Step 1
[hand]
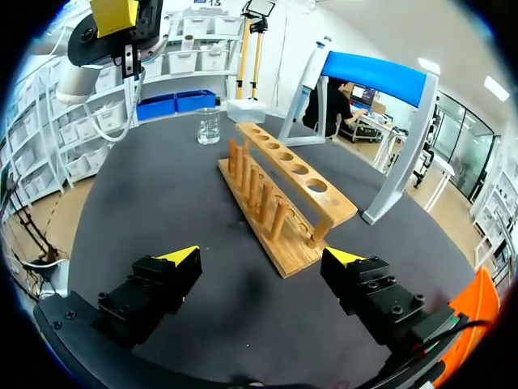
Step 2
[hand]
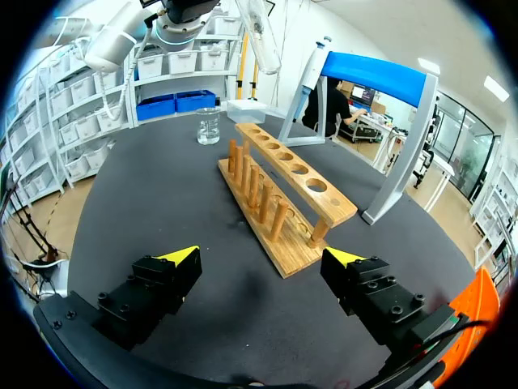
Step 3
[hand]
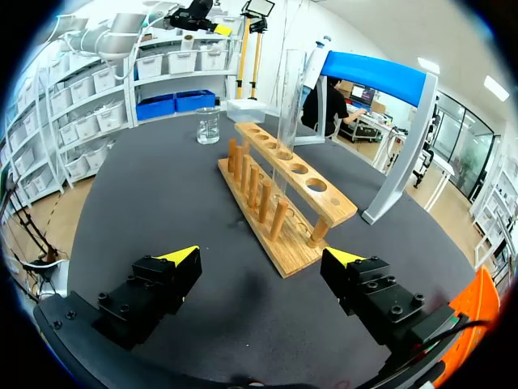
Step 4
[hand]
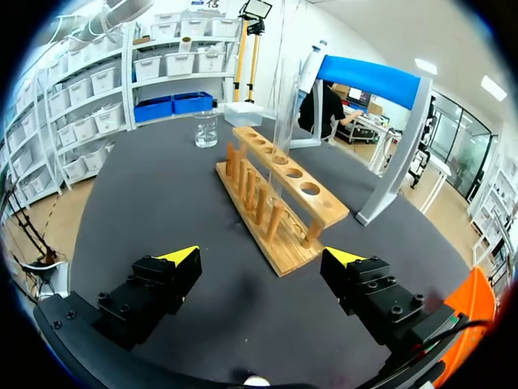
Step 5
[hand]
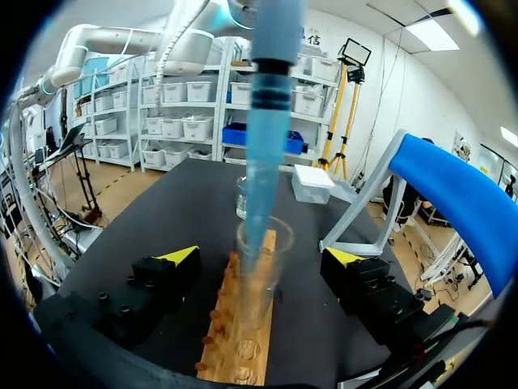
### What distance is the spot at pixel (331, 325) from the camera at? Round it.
18cm

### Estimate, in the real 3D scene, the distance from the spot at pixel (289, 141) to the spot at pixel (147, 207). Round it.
151cm

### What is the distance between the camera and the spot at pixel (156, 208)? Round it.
36cm

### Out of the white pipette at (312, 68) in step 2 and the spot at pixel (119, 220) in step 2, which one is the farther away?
the white pipette at (312, 68) in step 2

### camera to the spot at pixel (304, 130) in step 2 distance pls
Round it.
57cm

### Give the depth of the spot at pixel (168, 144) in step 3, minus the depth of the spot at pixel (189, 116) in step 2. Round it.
-20cm

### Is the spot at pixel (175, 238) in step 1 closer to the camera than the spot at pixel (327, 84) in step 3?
yep

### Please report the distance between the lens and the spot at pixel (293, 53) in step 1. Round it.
204cm

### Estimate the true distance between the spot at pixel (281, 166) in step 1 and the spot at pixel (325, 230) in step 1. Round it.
8cm

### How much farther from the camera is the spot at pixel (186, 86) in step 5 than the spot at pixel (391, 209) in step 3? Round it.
133cm

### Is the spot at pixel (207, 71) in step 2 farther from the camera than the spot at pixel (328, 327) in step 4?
yep

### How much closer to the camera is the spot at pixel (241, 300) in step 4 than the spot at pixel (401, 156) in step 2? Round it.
4cm

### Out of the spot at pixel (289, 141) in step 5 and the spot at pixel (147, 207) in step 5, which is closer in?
the spot at pixel (147, 207) in step 5

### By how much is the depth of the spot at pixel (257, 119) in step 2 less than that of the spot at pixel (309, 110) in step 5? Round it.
98cm

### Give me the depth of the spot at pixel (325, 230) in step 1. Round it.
16cm

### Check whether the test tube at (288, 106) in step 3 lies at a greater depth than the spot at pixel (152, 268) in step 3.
yep

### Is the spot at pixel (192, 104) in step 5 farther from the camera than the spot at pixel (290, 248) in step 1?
yep

